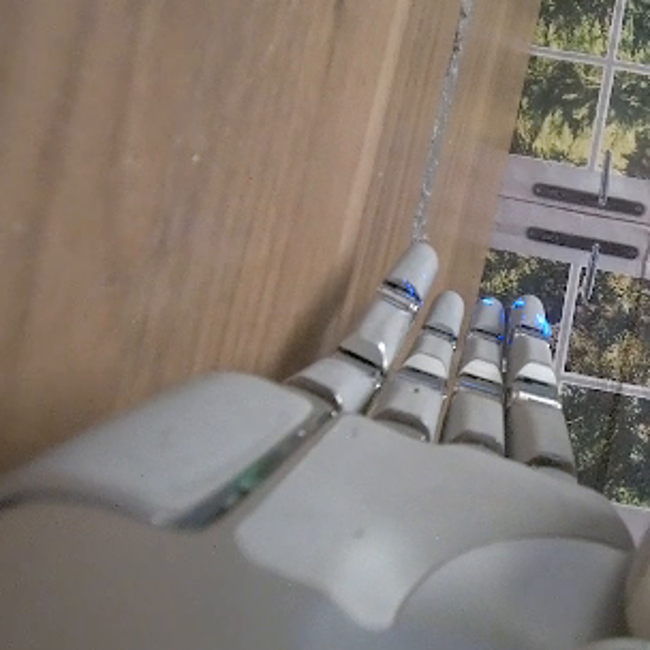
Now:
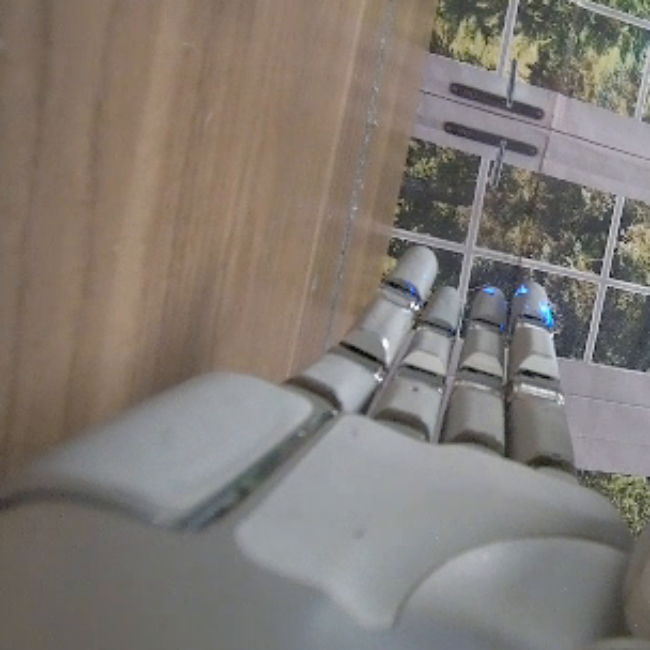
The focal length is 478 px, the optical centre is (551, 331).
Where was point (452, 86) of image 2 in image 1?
[535, 187]
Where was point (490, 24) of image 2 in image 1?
[579, 116]
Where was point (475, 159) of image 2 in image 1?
[563, 267]
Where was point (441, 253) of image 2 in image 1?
hidden
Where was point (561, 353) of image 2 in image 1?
out of view
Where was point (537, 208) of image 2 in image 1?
[641, 321]
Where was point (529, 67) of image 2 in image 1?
[625, 157]
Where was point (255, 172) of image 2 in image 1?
out of view
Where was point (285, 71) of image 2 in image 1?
[125, 148]
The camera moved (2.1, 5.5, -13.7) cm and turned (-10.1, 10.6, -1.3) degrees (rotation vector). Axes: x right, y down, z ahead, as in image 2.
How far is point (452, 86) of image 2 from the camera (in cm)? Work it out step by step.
Same point in image 1: (535, 187)
Lens distortion: small, but non-square pixels can throw off triangulation
Depth by eye ≈ 62.2 cm
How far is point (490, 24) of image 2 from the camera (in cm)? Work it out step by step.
Same point in image 1: (579, 116)
Lens distortion: small, but non-square pixels can throw off triangulation
Depth by eye ≈ 62.2 cm
